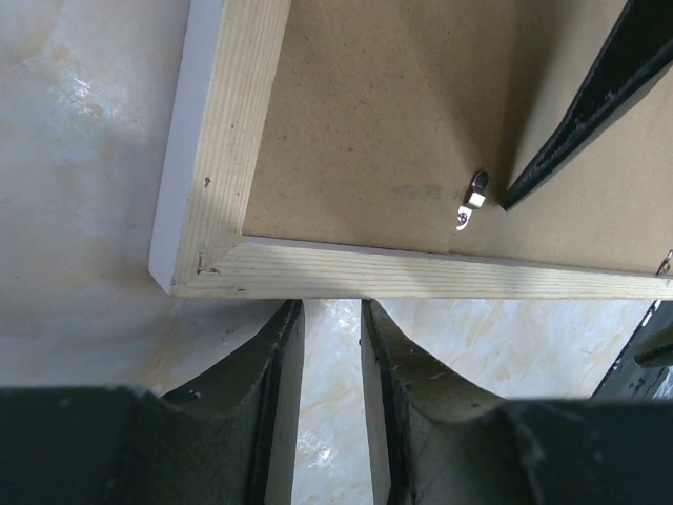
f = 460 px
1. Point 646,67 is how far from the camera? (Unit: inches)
The camera sees point 646,67 at a depth of 4.7 inches.
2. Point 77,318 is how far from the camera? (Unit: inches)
The camera sees point 77,318 at a depth of 4.5 inches.
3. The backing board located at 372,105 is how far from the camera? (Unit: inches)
The camera sees the backing board located at 372,105 at a depth of 5.1 inches.
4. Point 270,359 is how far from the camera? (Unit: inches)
The camera sees point 270,359 at a depth of 3.7 inches.
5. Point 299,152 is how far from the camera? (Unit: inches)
The camera sees point 299,152 at a depth of 4.8 inches.
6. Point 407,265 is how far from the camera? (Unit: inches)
The camera sees point 407,265 at a depth of 5.9 inches.
